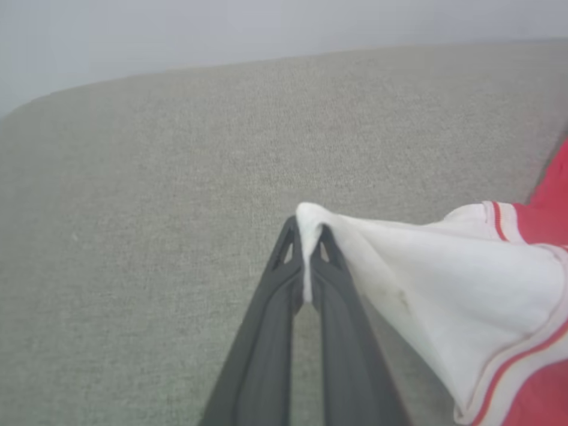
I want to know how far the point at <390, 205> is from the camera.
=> 7.6 inches
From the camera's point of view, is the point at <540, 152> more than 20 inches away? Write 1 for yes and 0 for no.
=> 0
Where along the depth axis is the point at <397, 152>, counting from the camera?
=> 8.7 inches
